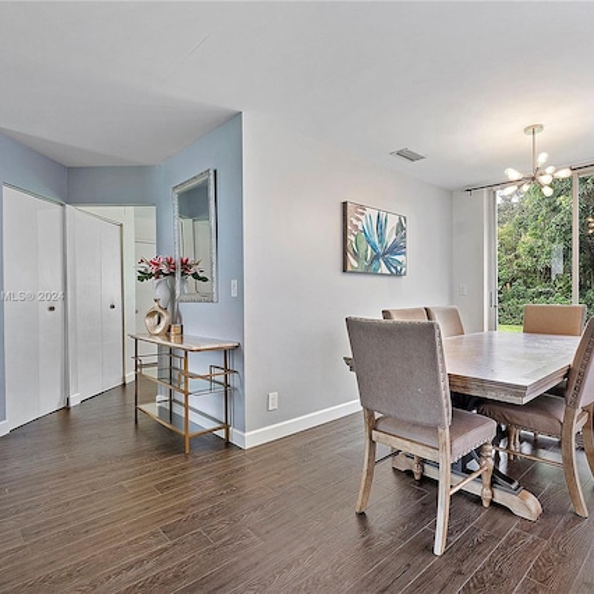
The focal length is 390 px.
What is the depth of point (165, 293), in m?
3.395
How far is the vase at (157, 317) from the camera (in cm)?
335.5
